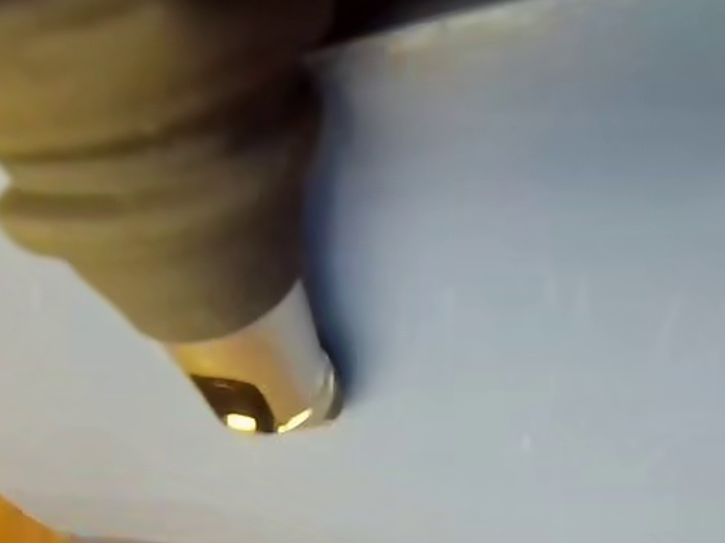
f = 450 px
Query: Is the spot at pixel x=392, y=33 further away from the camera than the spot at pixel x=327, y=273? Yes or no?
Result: No.
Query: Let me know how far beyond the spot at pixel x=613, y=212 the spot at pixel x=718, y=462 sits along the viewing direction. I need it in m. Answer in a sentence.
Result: Seen from the camera, the spot at pixel x=718, y=462 lies further off than the spot at pixel x=613, y=212 by about 0.034 m.
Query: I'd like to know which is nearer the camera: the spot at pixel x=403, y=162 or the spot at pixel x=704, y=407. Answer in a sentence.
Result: Of the spot at pixel x=403, y=162 and the spot at pixel x=704, y=407, the camera is closer to the spot at pixel x=403, y=162.
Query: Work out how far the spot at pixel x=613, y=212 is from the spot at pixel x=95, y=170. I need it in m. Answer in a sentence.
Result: The actual distance between the spot at pixel x=613, y=212 and the spot at pixel x=95, y=170 is close to 0.082 m.
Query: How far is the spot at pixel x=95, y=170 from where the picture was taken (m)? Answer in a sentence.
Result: Seen from the camera, the spot at pixel x=95, y=170 lies at a depth of 0.060 m.
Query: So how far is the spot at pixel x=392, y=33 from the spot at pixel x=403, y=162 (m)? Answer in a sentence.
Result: The real-world distance between the spot at pixel x=392, y=33 and the spot at pixel x=403, y=162 is approximately 0.021 m.
